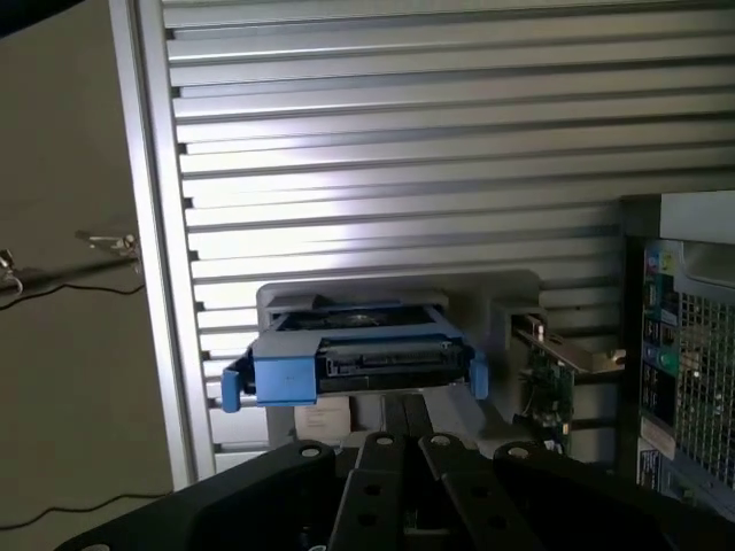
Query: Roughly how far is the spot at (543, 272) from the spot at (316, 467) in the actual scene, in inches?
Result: My estimate is 11.9 in.
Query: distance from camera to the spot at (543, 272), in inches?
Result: About 14.0 in.
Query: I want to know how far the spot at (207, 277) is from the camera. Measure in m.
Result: It's 0.352 m away.
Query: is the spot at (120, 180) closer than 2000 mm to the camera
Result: Yes.
